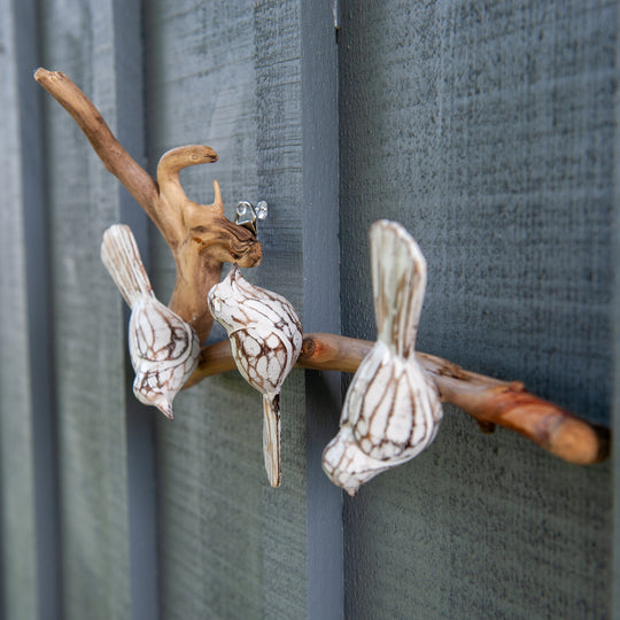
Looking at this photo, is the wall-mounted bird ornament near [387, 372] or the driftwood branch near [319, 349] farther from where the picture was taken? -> The driftwood branch
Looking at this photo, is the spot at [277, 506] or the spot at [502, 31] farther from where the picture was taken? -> The spot at [277, 506]
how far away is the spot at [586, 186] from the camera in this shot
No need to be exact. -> 36 centimetres
